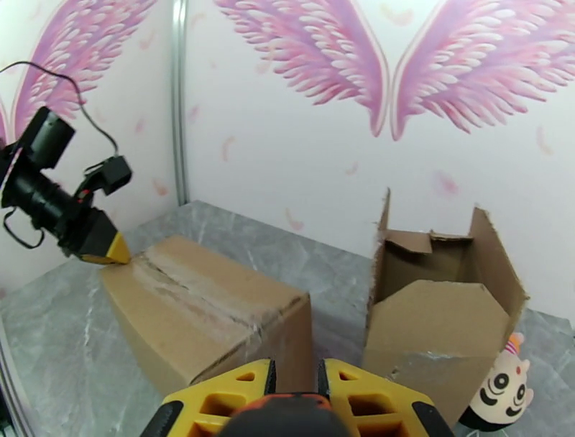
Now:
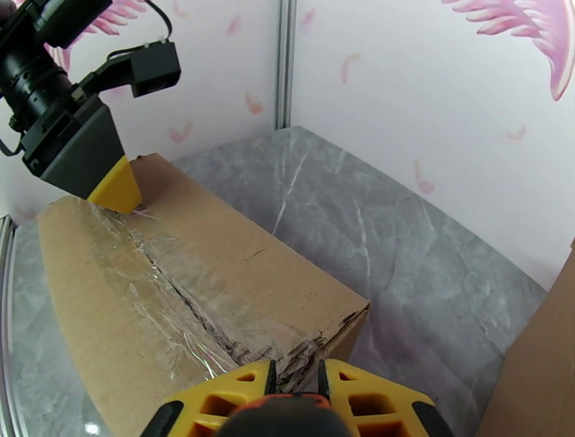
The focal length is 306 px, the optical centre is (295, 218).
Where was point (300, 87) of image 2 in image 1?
[194, 169]
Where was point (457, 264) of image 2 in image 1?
[327, 271]
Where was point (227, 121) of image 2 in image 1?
[143, 205]
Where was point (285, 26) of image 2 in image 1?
[177, 120]
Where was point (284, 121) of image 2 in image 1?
[185, 198]
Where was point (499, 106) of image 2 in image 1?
[336, 153]
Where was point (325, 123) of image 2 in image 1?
[217, 195]
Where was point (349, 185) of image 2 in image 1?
[240, 236]
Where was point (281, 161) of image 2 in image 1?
[188, 229]
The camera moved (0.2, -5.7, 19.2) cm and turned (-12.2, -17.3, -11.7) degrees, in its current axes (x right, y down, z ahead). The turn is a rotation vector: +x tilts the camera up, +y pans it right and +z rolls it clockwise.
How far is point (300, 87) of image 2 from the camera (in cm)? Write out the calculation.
Match in image 1: (194, 169)
Lens distortion: too large to triangulate
Estimated depth ~ 67.5 cm
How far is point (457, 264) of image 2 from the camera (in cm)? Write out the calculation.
Match in image 1: (327, 271)
Lens distortion: too large to triangulate
Estimated depth ~ 38.6 cm
